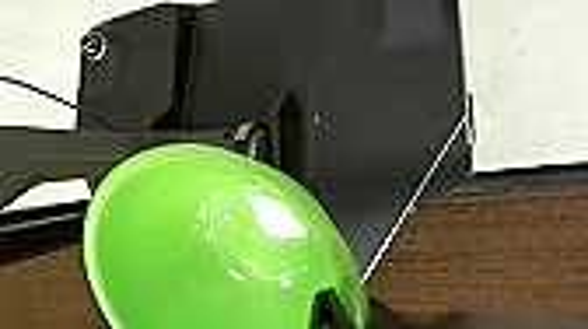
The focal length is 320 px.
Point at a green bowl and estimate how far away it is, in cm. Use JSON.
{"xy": [218, 246], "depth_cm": 17.1}
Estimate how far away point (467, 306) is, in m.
0.635
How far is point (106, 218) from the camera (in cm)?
14.6
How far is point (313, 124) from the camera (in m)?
0.420
